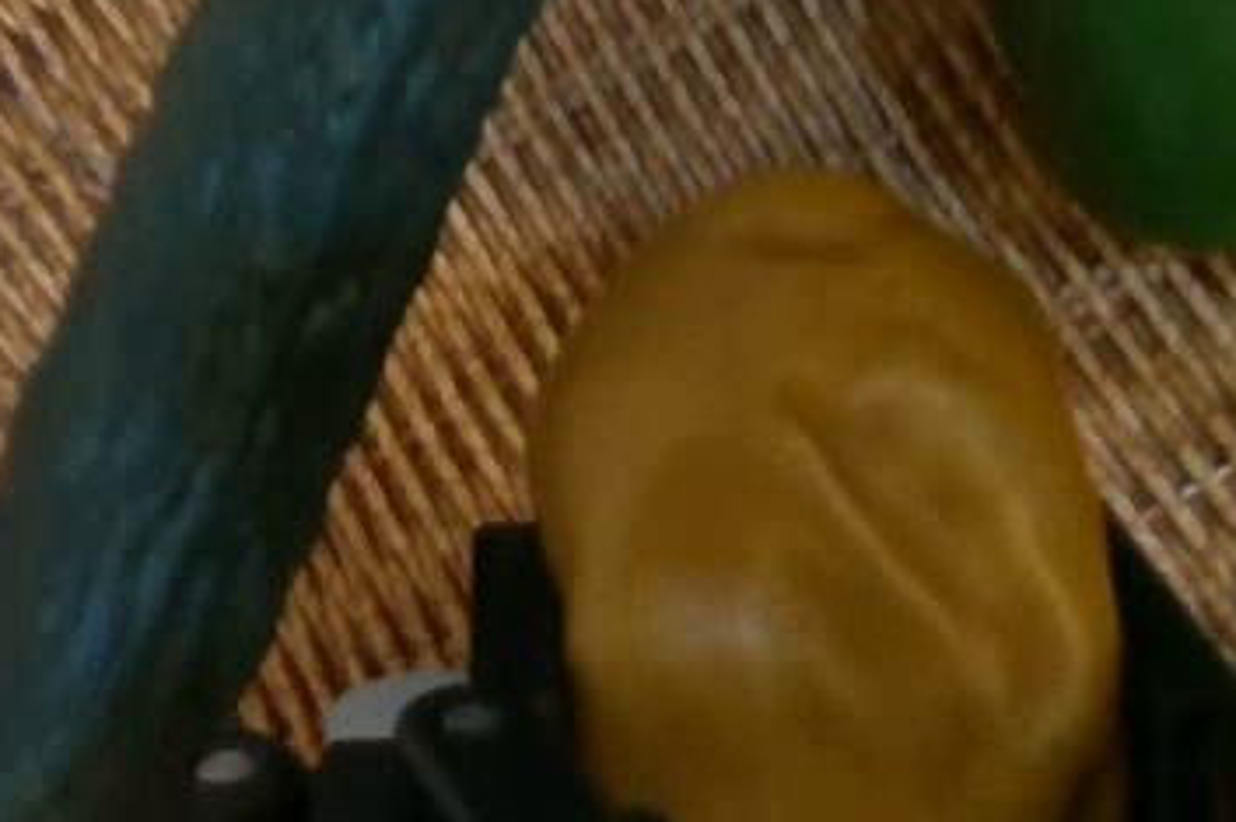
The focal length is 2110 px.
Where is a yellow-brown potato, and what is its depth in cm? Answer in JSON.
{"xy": [821, 512], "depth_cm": 15.8}
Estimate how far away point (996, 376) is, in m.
0.166
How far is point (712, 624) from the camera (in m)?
0.156
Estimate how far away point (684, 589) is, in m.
0.158
